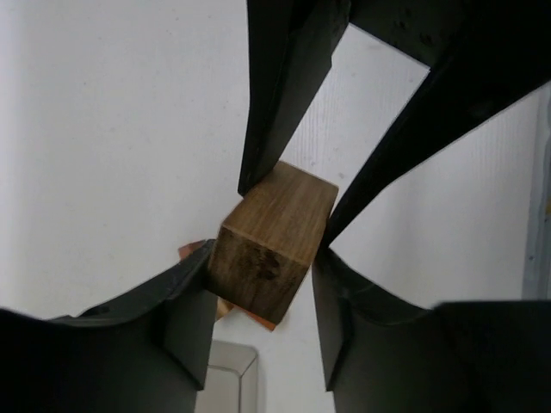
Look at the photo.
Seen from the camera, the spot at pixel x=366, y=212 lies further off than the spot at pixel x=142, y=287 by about 27 centimetres.
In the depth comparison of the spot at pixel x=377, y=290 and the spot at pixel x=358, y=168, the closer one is the spot at pixel x=377, y=290.
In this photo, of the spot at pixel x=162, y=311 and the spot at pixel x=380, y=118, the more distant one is the spot at pixel x=380, y=118.
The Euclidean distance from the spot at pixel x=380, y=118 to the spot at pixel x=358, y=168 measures 6 centimetres.
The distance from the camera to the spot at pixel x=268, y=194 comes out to 13 centimetres.
